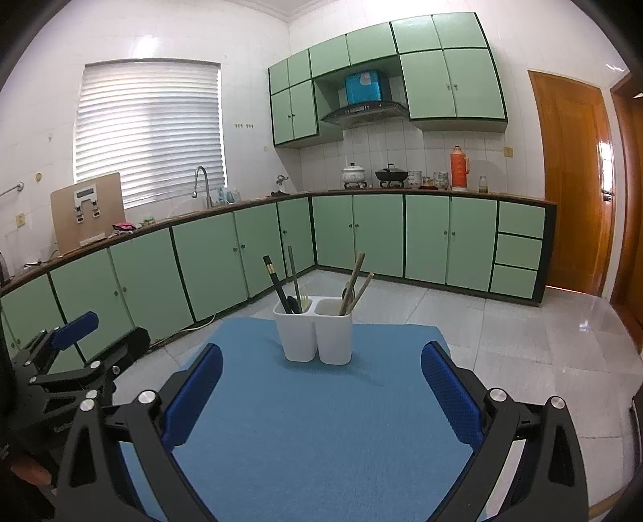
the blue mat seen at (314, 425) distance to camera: 0.34 m
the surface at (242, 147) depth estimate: 2.17 m
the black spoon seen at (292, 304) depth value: 0.49 m
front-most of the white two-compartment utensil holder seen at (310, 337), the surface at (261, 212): the white two-compartment utensil holder seen at (310, 337)
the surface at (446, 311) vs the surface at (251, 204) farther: the surface at (251, 204)
